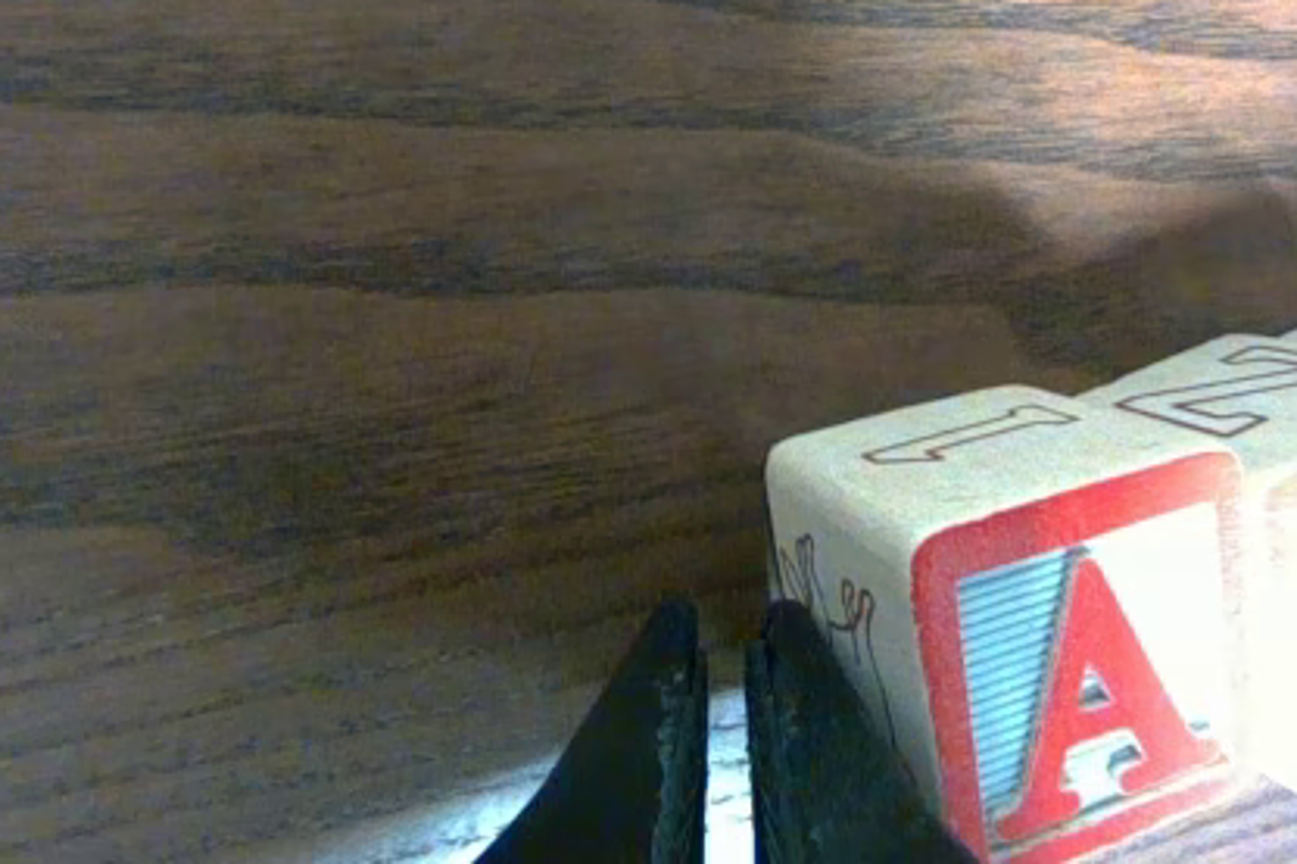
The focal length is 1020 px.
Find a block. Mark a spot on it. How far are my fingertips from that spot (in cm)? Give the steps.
Where the fingertips would meet: pixel (708, 662), depth ≈ 9.5 cm
Block: pixel (999, 519), depth ≈ 7.2 cm
Ahead = object depth − fingertip depth = 7.2 − 9.5 = -2.3 cm
Right of the fingertips ≈ 2.1 cm
Down from the fingertips ≈ -1.8 cm
Total distance = √(ahead² + right² + down²) = √((-2.3)² + 2.1² + (-1.8)²) = 3.6 cm
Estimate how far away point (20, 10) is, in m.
0.077
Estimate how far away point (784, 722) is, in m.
0.072
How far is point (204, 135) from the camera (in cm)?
8.1
